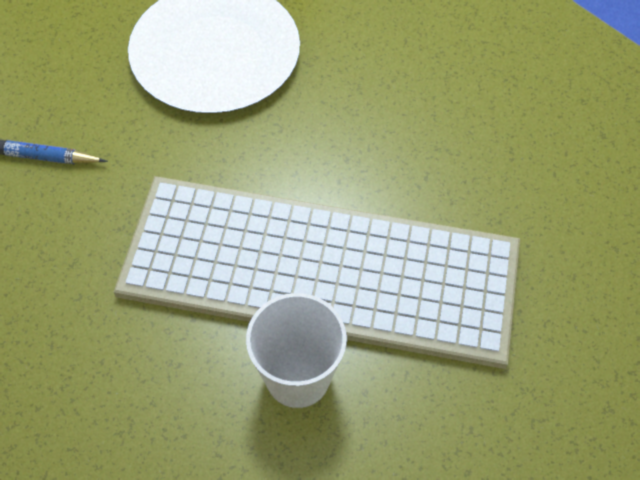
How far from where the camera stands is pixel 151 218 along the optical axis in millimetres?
840

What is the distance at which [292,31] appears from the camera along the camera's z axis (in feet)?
3.160

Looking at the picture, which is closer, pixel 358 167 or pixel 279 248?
pixel 279 248

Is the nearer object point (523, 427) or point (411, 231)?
point (523, 427)

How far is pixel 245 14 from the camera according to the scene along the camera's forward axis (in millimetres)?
985

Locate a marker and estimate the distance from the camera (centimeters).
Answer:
(46,153), 88.1 centimeters

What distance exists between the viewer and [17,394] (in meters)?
0.769

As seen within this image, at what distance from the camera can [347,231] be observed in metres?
0.837

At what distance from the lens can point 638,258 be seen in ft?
2.757

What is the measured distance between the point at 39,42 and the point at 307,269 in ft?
1.362

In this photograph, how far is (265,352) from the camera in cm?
75.5

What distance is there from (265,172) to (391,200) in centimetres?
12.9

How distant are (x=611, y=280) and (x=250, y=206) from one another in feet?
1.136

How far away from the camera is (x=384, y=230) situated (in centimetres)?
83.4

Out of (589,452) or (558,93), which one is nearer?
(589,452)

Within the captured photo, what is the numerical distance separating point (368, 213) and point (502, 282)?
0.464ft

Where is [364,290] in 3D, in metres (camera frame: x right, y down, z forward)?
(0.040, 0.046, 0.803)

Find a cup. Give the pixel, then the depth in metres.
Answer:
(296, 347), 0.785 metres

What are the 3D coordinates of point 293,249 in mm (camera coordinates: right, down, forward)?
(-25, 9, 824)
